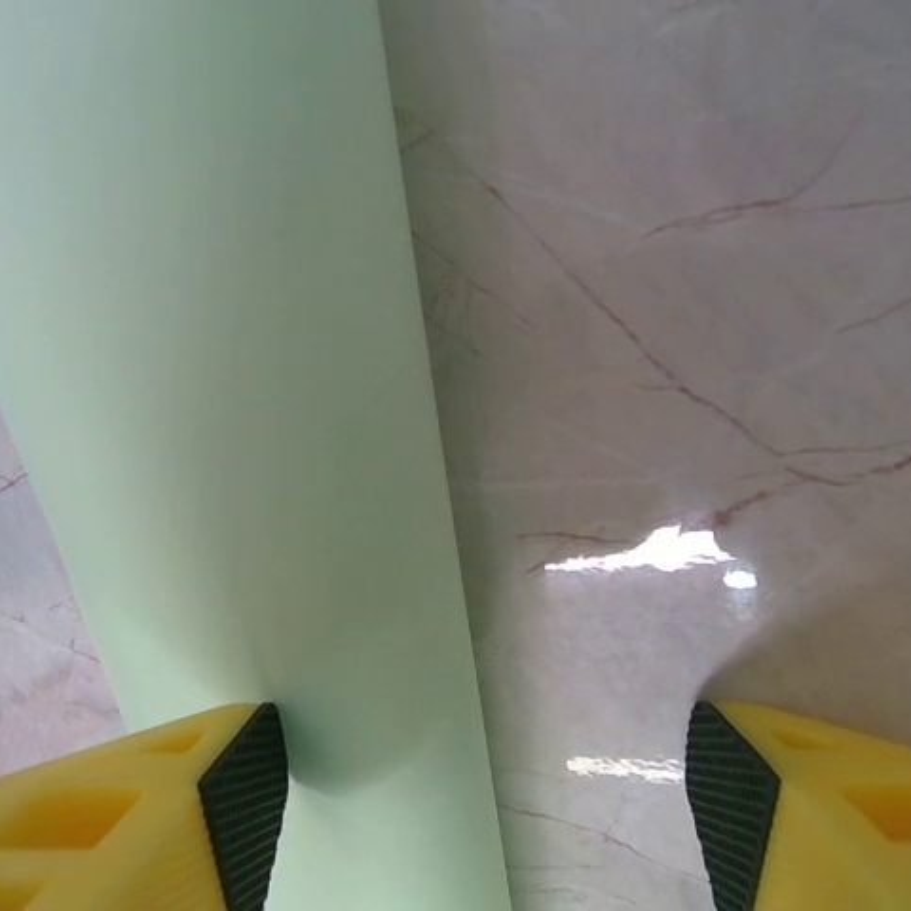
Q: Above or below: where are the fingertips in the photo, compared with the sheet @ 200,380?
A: In the photo, the fingertips are below the sheet @ 200,380.
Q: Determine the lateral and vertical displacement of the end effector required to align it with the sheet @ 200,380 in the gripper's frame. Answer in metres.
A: It's 0.038 meters to the left and 0.038 meters up in the gripper's frame.
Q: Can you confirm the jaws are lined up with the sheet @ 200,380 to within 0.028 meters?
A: nope
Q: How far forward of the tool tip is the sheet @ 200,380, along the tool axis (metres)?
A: 0.026 meters more.
